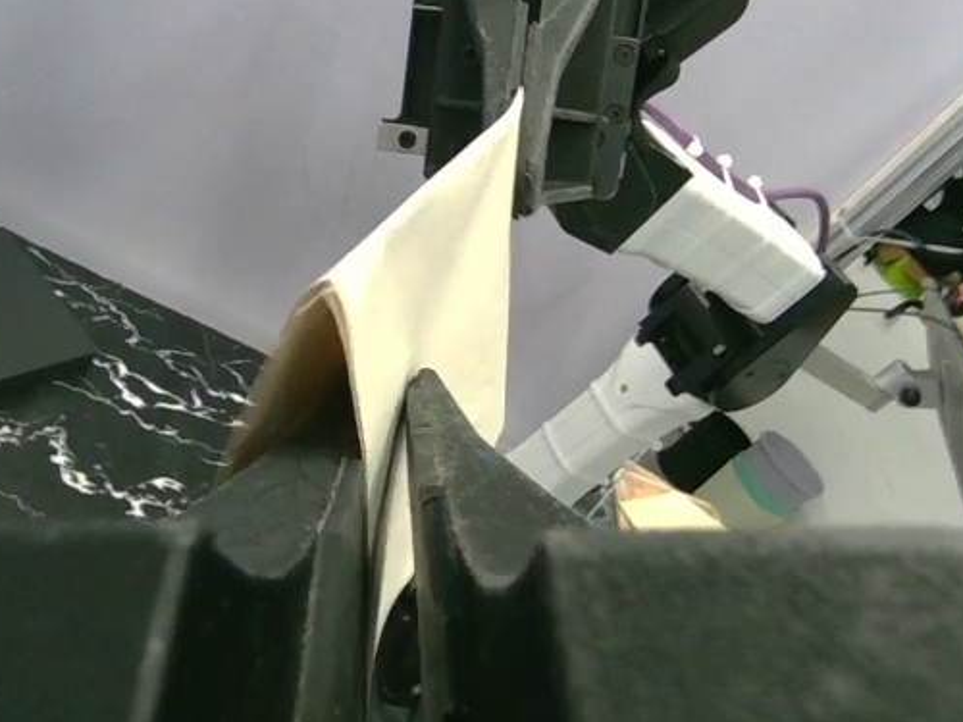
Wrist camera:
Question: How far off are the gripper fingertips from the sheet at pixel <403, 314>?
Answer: Approx. 3 cm.

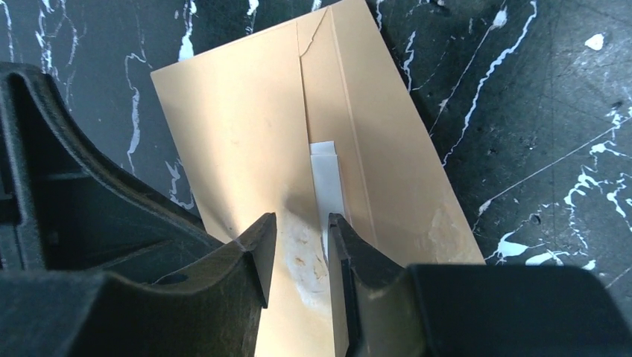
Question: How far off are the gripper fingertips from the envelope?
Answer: Approx. 6 cm.

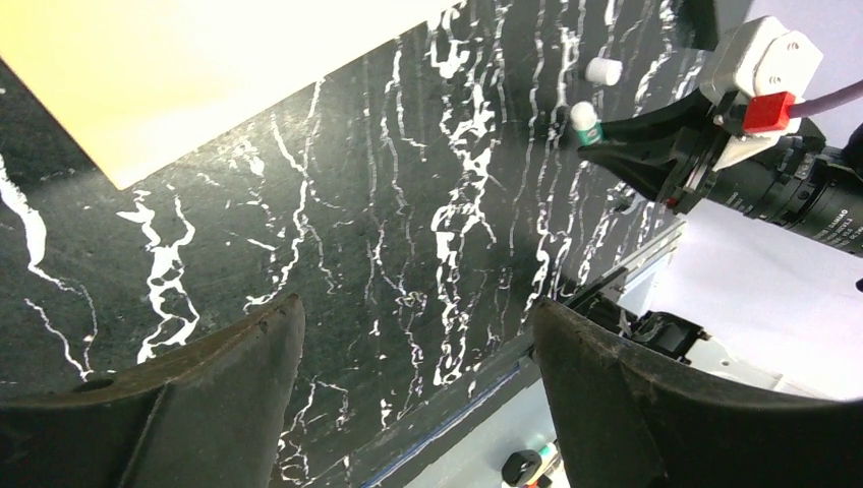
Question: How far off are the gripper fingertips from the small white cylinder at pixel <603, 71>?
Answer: Approx. 31 cm.

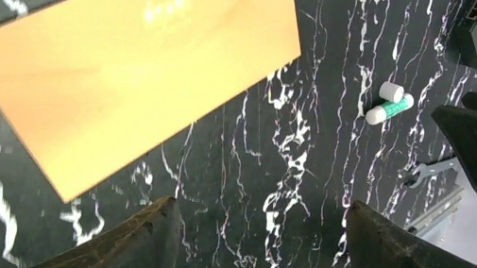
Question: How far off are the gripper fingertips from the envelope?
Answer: Approx. 15 cm.

